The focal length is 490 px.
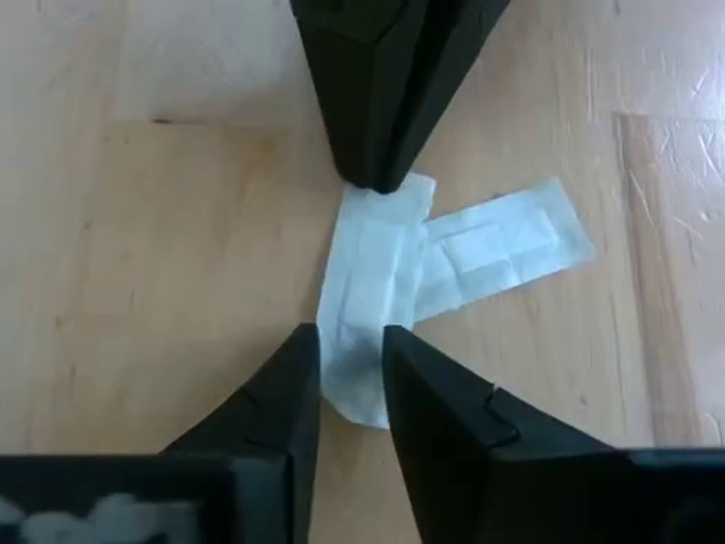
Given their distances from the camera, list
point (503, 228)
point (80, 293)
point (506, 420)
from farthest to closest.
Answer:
point (503, 228), point (80, 293), point (506, 420)

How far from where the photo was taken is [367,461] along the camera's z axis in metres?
0.102

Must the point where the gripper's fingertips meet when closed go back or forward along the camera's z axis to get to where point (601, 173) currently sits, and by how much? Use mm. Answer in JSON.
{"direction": "forward", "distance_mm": 18}

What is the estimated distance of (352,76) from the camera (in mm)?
92

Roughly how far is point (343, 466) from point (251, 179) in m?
0.065

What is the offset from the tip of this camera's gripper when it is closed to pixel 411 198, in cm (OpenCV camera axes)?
(1.1, -3.5, 0.7)

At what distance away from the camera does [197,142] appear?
0.361ft

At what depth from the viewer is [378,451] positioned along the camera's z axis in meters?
0.103

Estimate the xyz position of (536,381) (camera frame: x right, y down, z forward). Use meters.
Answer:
(0.038, 0.024, 0.113)

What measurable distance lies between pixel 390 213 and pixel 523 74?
0.054 metres

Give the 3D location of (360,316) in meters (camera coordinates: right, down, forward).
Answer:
(-0.001, 0.010, 0.108)

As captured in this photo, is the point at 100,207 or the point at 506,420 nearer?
the point at 506,420

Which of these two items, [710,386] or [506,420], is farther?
[710,386]

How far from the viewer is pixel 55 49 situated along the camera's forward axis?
109 millimetres

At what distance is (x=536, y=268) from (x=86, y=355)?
0.101 m

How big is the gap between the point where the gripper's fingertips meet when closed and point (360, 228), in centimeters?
2.8

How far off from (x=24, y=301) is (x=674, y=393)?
0.473 feet

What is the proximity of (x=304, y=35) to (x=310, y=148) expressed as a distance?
0.087 ft

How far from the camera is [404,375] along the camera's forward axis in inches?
3.58

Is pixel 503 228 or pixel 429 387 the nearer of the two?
pixel 429 387

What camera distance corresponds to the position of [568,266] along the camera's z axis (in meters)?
0.120

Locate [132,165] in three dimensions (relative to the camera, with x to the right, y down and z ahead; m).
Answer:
(-0.052, -0.024, 0.106)

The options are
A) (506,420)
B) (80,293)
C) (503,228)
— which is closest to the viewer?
(506,420)

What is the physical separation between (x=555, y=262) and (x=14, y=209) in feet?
0.402

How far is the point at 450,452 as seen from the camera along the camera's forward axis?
73 millimetres

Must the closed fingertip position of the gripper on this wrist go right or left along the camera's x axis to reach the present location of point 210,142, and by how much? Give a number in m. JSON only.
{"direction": "left", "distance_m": 0.035}

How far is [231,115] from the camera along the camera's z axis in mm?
113
